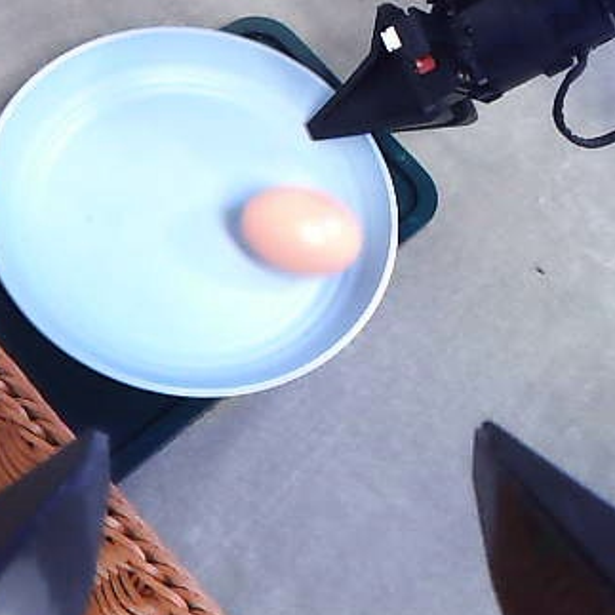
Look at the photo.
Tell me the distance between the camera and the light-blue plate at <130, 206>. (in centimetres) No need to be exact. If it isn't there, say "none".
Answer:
44 cm
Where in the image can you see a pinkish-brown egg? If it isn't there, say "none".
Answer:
<299, 229>
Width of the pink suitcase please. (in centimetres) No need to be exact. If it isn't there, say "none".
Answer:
none
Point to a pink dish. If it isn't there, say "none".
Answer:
none
